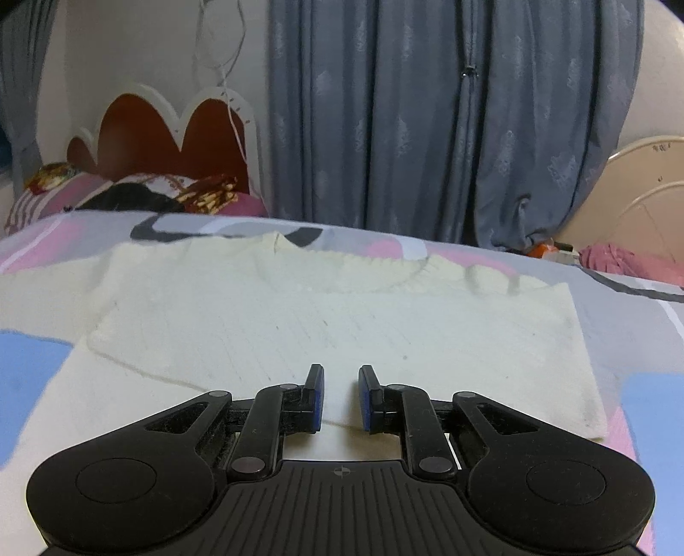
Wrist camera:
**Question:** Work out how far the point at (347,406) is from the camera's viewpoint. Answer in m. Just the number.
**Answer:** 0.173

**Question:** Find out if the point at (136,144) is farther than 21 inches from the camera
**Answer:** yep

